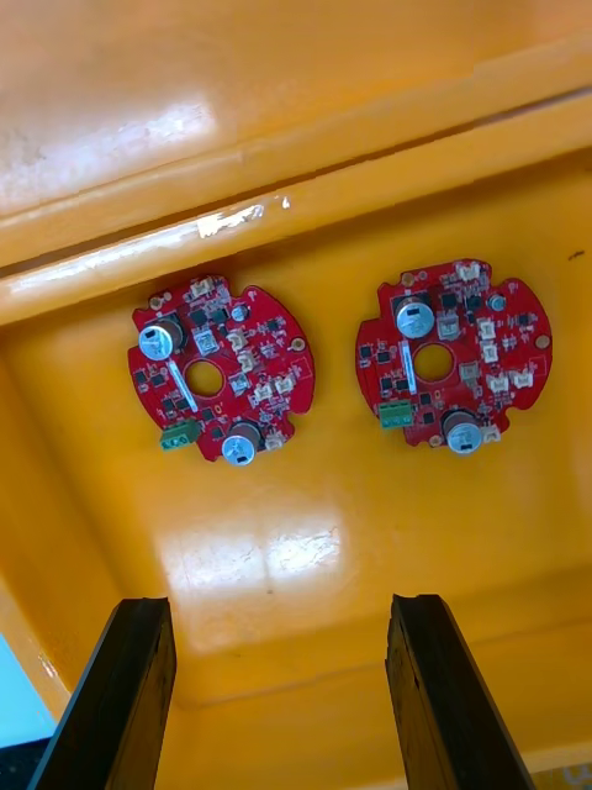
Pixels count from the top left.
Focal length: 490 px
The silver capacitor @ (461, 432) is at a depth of 23 cm.
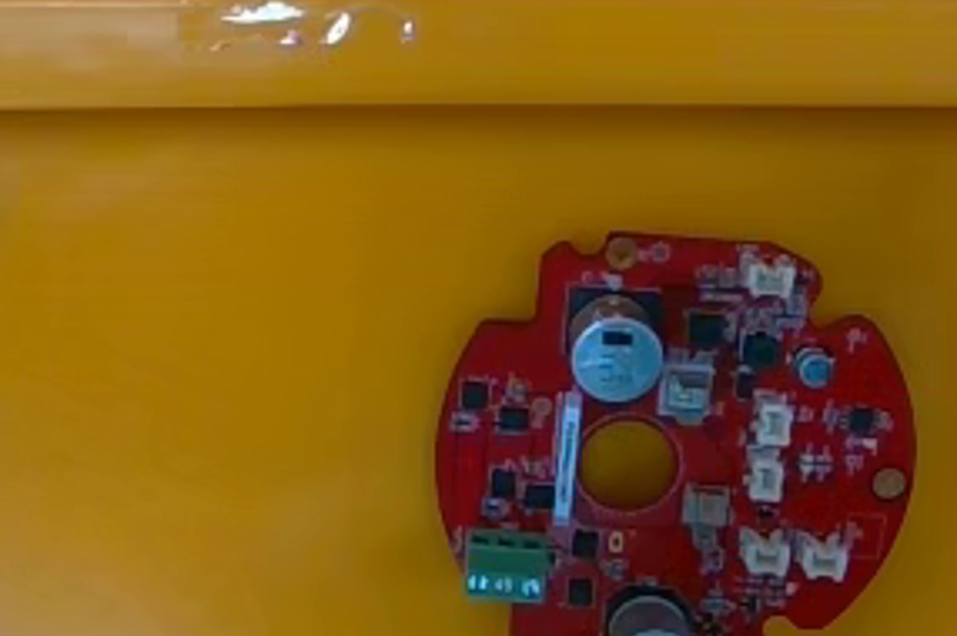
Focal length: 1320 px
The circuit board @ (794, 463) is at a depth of 25 cm.
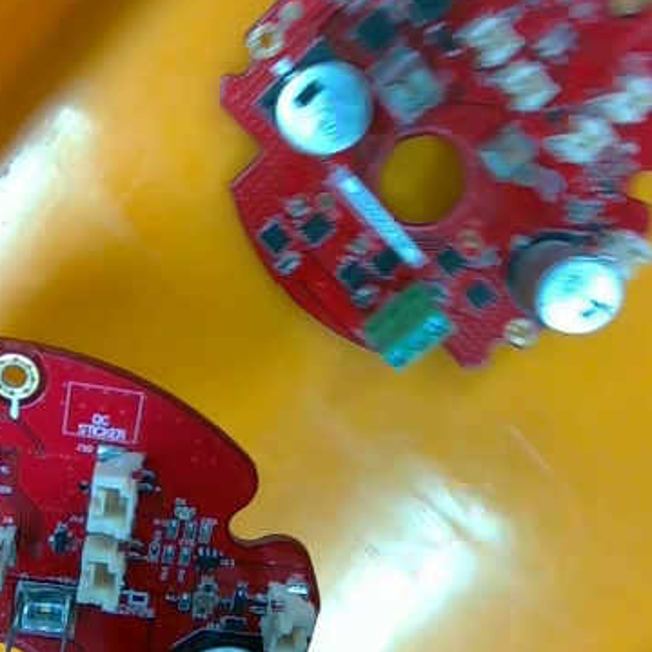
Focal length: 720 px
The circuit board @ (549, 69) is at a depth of 14 cm.
